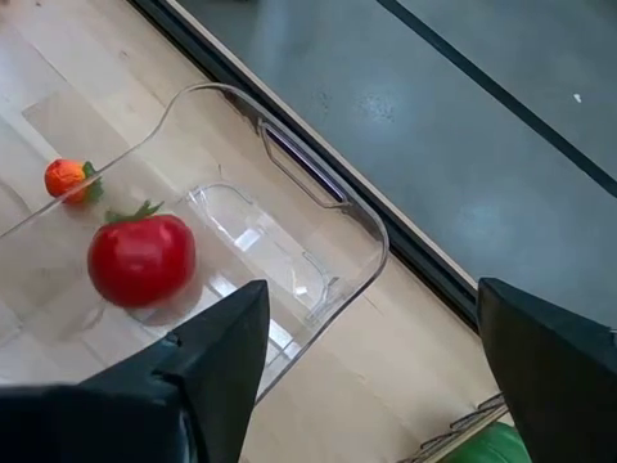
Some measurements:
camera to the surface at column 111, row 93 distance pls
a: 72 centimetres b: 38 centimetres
b
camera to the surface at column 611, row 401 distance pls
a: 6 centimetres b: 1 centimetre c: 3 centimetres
a
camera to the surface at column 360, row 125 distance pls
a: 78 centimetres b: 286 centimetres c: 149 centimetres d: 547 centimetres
c
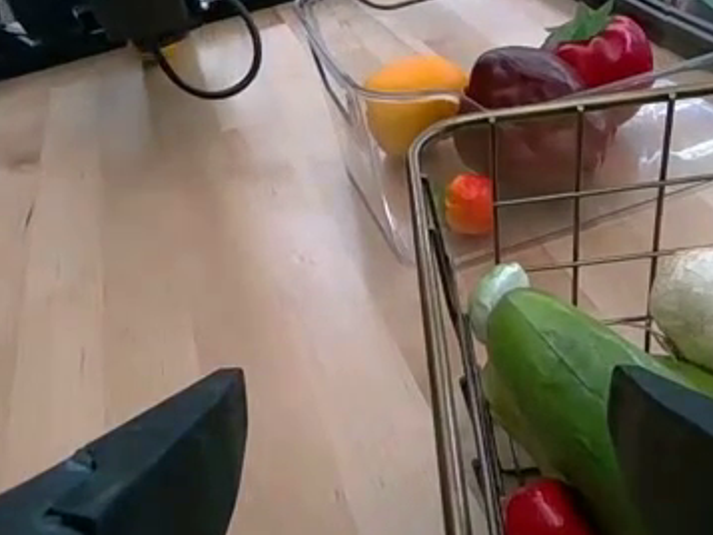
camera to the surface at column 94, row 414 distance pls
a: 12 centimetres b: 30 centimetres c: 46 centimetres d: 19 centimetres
b
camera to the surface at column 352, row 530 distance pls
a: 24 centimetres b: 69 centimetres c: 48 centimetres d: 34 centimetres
a
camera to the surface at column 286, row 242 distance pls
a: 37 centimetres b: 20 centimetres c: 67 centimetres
a
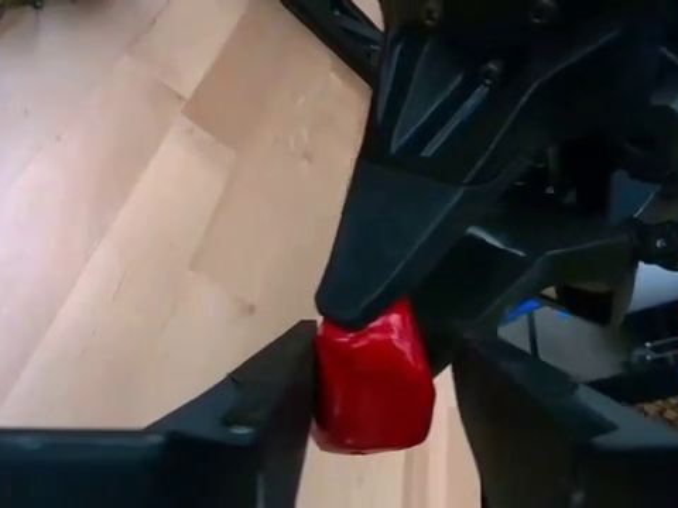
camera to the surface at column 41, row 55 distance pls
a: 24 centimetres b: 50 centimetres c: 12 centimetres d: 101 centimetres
a
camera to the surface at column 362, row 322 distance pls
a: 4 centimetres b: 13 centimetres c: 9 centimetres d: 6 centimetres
c
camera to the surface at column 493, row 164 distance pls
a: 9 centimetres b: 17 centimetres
a
